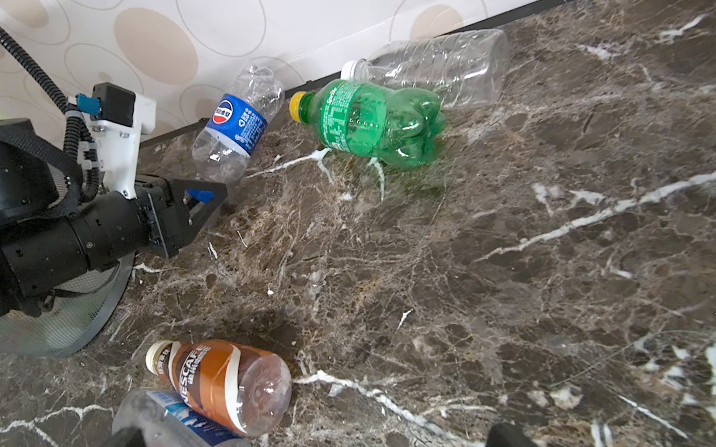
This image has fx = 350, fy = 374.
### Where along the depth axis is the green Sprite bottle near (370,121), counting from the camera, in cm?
approx. 30.9 centimeters

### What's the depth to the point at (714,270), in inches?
approx. 9.1 inches

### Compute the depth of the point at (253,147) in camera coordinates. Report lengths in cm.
approx. 39.9 centimeters

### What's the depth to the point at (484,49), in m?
approx. 0.302 meters

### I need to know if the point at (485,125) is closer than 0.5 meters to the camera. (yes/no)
yes

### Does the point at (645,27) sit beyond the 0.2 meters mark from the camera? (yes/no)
yes

